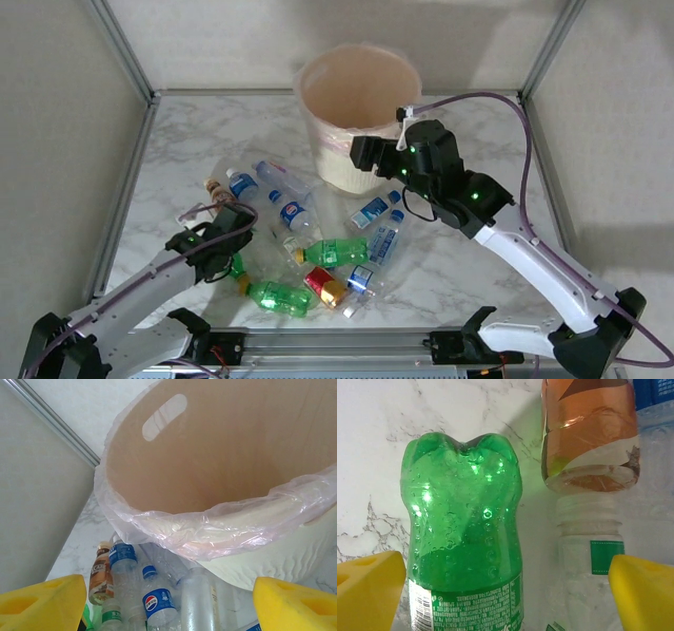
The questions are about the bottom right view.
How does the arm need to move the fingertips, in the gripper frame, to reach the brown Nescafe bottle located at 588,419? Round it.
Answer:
2 inches right / 2 inches up / 2 inches forward
